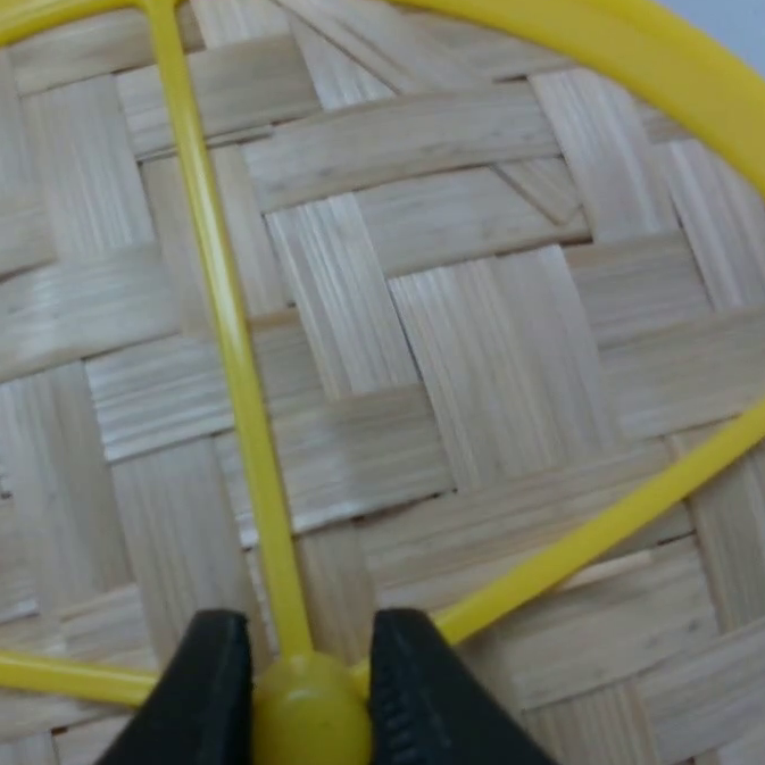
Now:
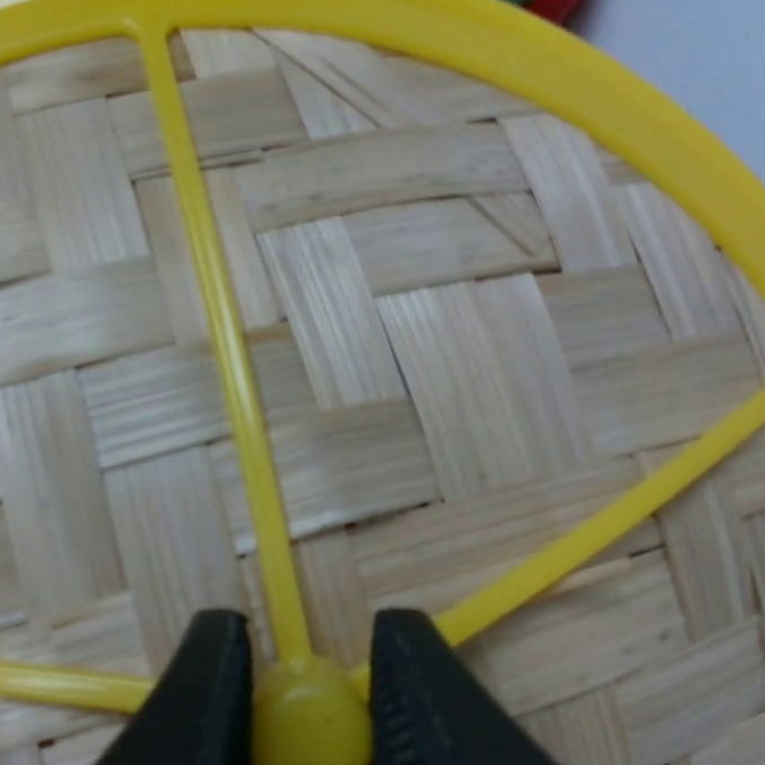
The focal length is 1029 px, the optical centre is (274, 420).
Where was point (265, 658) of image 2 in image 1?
moved
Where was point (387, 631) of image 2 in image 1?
on the gripper
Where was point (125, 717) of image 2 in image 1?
moved
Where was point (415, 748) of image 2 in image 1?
on the gripper
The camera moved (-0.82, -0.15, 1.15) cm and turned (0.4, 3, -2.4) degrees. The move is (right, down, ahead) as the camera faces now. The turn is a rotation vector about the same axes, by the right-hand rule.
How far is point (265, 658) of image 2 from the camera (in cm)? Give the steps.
Match in image 1: it moved, so can't triangulate
Depth by eye ≈ 10.9 cm
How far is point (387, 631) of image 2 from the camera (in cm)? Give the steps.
Match in image 1: it moves with the camera, so can't triangulate
Depth by eye ≈ 10.7 cm
